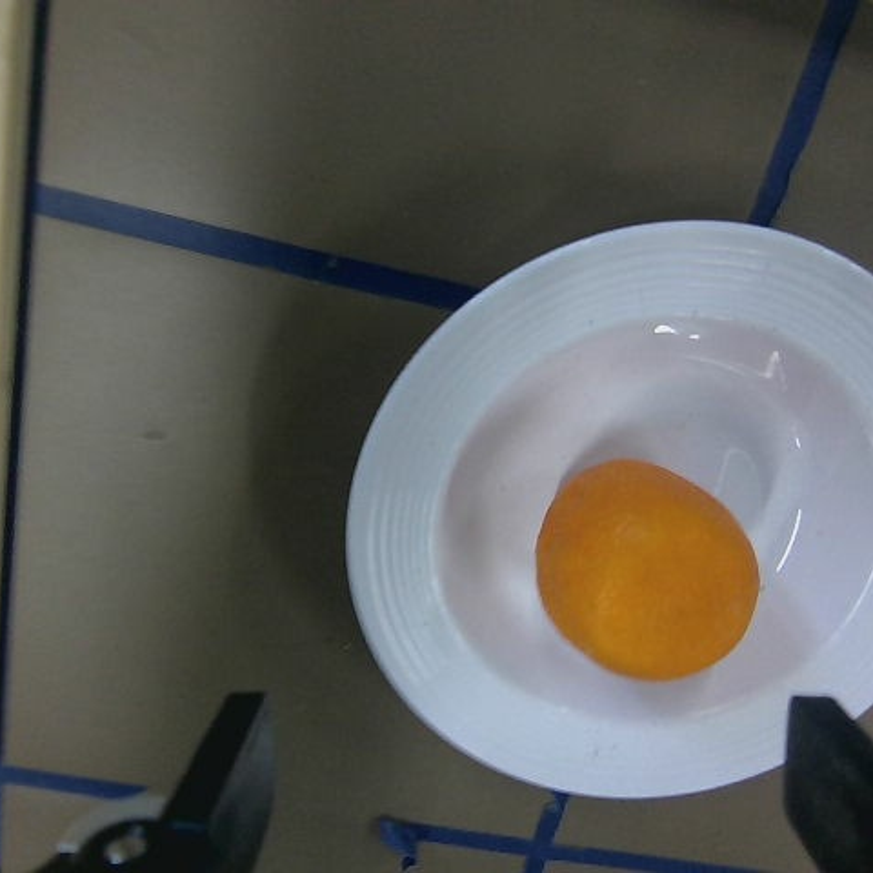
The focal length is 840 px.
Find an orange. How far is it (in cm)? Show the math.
Pixel: (646, 564)
Edge pixels: (544, 522), (749, 625)
Size in pixels = sqrt((749 - 544)^2 + (625 - 522)^2) = 229 px
Actual size: about 8.4 cm
Depth = focal length * actual size / size in pixels = 840 * 8.4 / 229 = 30.8 cm
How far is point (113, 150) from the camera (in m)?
0.312
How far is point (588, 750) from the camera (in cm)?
36.7
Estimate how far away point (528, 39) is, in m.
0.311
